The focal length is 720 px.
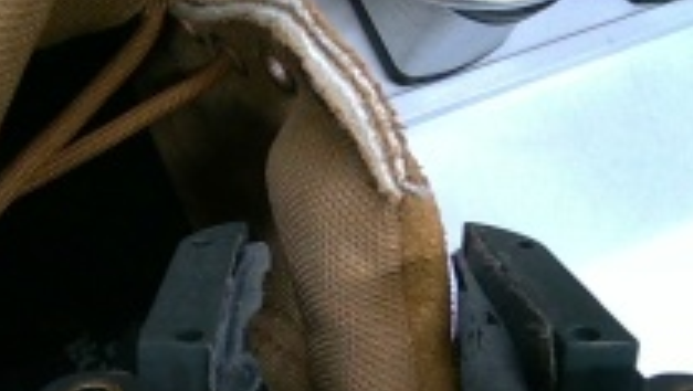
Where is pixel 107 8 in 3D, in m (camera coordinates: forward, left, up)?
(0.096, 0.032, 0.025)

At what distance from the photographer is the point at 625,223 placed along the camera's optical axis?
28.1 centimetres

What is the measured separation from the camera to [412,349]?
0.275 ft

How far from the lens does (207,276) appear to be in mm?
88

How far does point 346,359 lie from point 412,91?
17.2 cm

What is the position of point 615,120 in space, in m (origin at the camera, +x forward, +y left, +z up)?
(0.289, -0.103, 0.028)

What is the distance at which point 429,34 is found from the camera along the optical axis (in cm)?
23.1

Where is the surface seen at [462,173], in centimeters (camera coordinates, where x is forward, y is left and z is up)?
(26.3, -4.1, 0.7)

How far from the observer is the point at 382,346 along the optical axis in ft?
0.282

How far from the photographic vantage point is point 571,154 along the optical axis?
10.99 inches

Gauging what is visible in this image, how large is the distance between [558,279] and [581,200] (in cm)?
19.9

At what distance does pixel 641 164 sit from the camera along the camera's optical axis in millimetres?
288

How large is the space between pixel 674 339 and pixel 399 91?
0.463 ft

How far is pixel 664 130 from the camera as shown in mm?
295

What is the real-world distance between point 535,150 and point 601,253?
0.046 m

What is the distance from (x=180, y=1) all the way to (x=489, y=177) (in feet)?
0.593

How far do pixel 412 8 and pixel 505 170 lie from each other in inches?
2.93

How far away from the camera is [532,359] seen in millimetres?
80
